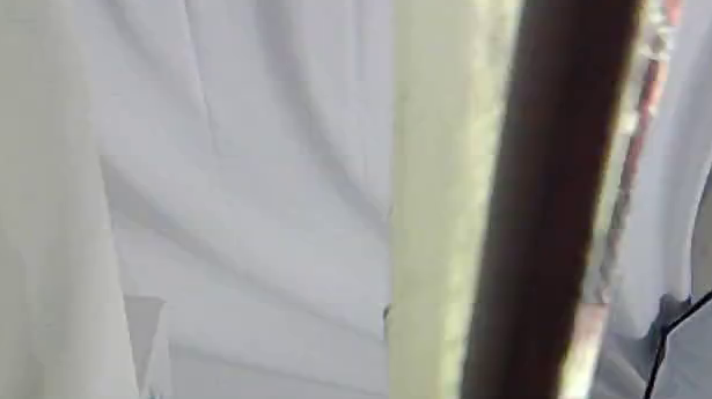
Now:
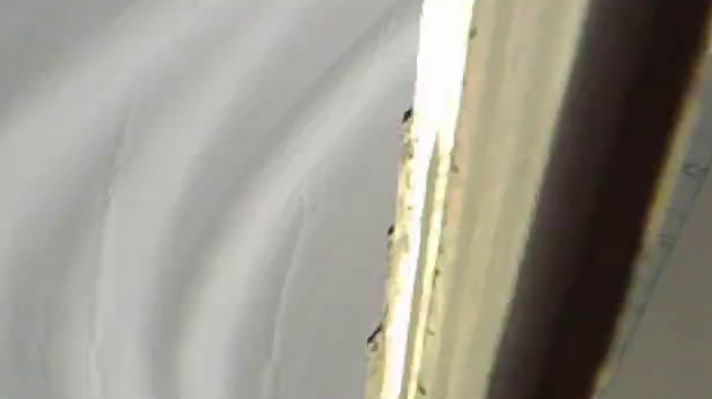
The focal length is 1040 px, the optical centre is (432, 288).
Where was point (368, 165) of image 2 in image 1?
out of view
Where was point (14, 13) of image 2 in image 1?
out of view
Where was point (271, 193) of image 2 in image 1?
out of view
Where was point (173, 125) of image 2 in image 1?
out of view
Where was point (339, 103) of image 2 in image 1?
out of view
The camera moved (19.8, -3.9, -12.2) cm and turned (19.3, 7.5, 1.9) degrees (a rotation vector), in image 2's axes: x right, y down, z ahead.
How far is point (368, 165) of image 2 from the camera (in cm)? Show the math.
Same point in image 1: out of view, so can't triangulate
Depth by eye ≈ 145.5 cm
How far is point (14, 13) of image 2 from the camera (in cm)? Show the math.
Same point in image 1: out of view, so can't triangulate
Depth by eye ≈ 121.7 cm
